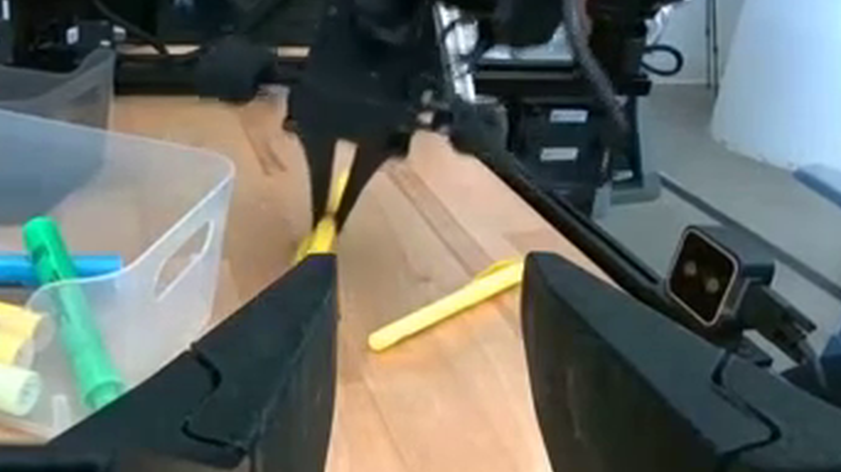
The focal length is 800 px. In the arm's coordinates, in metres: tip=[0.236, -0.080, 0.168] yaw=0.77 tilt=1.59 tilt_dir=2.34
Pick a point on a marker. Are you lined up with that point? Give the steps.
Marker: at (325, 202)
Where the gripper would land, going straight down: below the image
Gap right in the image ≈ -0.019 m
Gap up in the image ≈ 0.364 m
Image right, in the arm's axes = (cos(yaw), sin(yaw)) = (cos(0.77), sin(0.77)) = (0.718, 0.696)
Image up, in the arm's axes = (-sin(yaw), cos(yaw)) = (-0.696, 0.718)
Move = gap right × image right + gap up × image up = -0.019 × (0.718, 0.696) + 0.364 × (-0.696, 0.718) = (-0.267, 0.248) m
New position = tip + move = (0.236, -0.080) + (-0.267, 0.248) = (-0.031, 0.168) m
Length of the move = √((-0.267)² + 0.248²) = 0.364 m
Lined up (within 0.02 m)? 0.364 ≥ 0.02, so no
